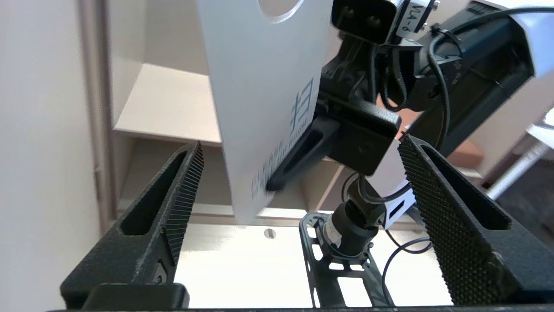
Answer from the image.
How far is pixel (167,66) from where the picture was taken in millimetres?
1157 millimeters

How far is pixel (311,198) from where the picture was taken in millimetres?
1202 millimeters

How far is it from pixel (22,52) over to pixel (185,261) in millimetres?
790 millimeters

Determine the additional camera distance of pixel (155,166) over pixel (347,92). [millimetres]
991 millimeters

